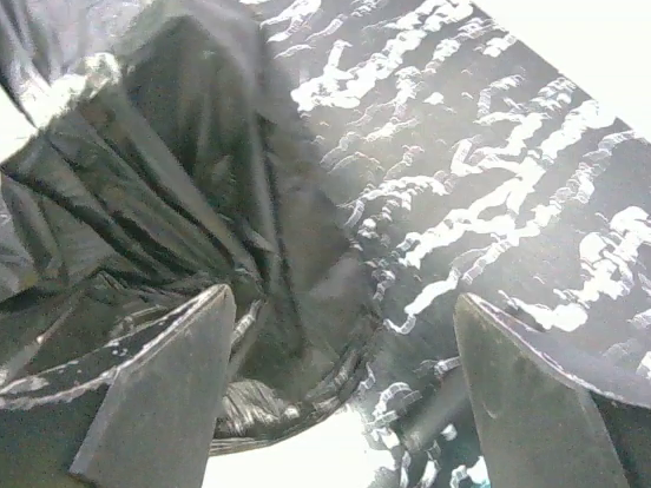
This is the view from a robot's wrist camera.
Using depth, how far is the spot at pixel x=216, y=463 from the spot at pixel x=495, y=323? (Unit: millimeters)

379 mm

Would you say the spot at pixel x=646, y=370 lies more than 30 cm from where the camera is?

yes

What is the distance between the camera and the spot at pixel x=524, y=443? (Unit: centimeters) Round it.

9 cm

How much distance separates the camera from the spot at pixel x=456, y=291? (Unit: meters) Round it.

0.44 m

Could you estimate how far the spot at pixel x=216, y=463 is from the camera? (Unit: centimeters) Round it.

42 cm

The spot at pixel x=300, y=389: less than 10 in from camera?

no

